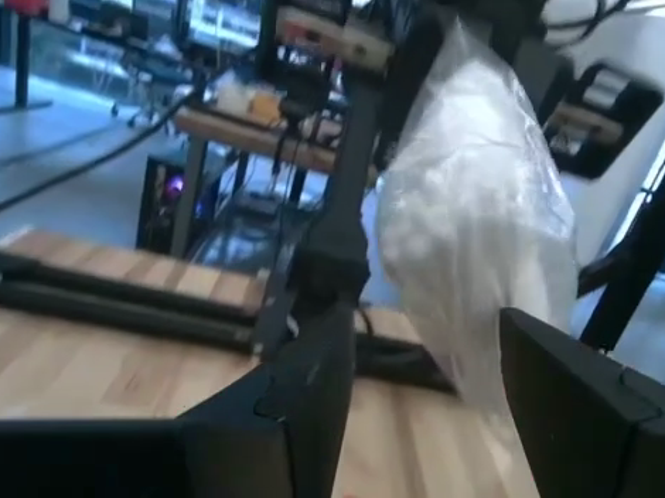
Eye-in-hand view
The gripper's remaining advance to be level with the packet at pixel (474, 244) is 1.8 cm.
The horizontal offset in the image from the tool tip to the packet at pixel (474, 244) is 1.2 cm to the right.
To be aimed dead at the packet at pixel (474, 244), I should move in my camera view up.
